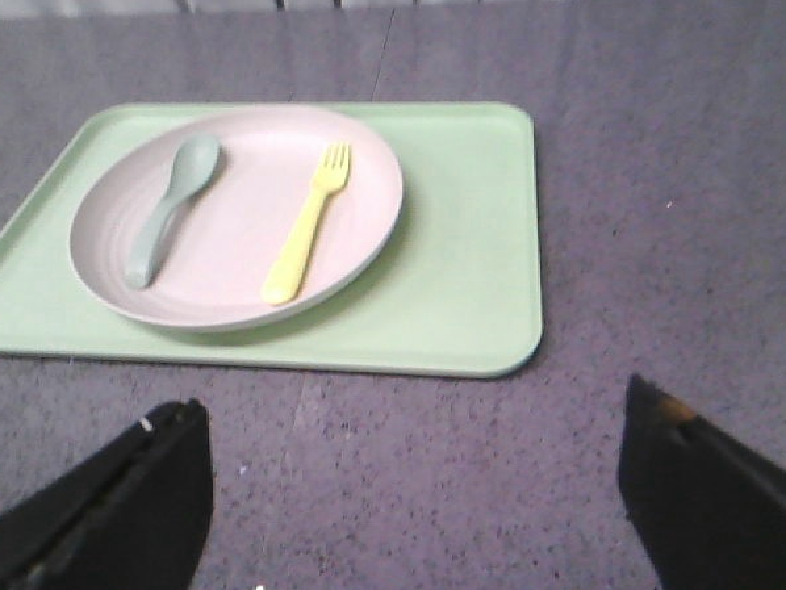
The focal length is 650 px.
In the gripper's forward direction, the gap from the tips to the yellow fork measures 28.7 cm.
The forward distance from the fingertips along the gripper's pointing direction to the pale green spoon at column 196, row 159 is 39.3 cm.
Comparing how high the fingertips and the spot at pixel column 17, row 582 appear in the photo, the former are higher.
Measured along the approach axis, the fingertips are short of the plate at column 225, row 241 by 33.0 cm.
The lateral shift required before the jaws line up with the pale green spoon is 16.0 cm left.
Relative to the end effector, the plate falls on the left.
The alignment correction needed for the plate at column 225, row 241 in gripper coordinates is 12.6 cm left and 7.1 cm down.
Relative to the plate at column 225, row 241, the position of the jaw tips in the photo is lower.
